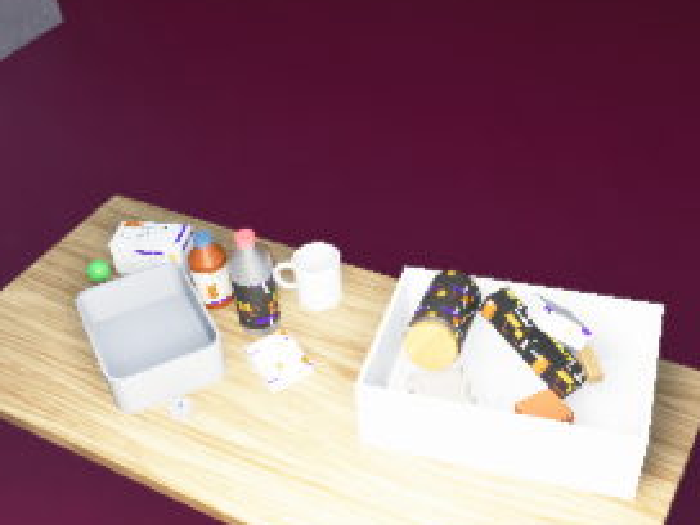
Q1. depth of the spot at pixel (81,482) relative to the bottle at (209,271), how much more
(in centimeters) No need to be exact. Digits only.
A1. 74

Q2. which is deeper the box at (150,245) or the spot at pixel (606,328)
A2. box at (150,245)

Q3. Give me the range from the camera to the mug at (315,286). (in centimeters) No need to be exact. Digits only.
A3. 149

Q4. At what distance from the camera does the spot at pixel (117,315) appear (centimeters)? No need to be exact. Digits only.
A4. 155

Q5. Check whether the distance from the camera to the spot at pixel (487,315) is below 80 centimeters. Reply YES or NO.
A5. NO

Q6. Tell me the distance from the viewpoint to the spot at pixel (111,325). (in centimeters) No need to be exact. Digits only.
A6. 153

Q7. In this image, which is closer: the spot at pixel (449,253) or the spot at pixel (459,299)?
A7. spot at pixel (459,299)

